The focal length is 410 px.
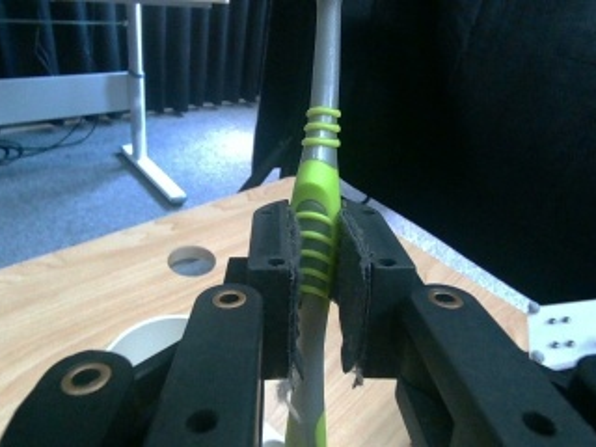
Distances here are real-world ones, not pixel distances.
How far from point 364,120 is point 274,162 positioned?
0.408 metres

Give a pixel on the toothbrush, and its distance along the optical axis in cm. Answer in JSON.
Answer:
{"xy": [319, 224], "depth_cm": 9.9}

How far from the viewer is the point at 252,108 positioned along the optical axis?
264.5cm

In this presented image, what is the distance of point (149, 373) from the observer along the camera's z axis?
65mm

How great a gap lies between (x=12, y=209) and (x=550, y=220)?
1706 mm

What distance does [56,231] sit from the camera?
132.7cm

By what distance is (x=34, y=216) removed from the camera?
4.478 feet

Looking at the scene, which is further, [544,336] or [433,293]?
[544,336]

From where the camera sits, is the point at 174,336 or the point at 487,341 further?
the point at 174,336

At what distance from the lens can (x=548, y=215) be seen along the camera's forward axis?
3.585 feet

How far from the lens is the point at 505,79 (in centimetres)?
107.4

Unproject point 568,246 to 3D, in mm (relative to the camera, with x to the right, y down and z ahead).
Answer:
(698, 60, 1078)

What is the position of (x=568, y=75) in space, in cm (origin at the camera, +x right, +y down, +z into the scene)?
(63.5, -34.8, 98.1)

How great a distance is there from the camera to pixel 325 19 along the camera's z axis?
0.118 m

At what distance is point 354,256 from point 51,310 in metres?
0.344

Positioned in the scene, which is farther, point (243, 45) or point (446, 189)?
point (243, 45)

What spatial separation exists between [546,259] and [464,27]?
66.5 cm

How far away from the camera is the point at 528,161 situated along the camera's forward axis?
3.579 feet
